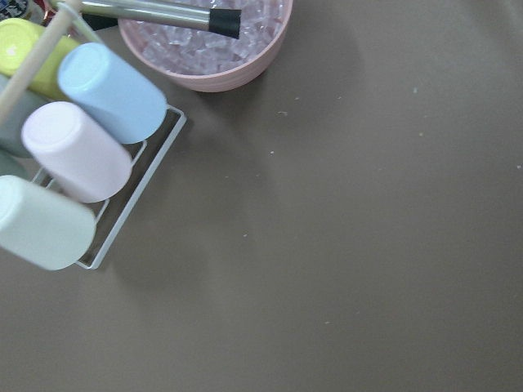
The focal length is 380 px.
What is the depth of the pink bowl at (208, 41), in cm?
44.7
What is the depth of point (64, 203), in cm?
35.6
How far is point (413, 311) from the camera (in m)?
0.413
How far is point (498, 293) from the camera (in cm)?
40.8
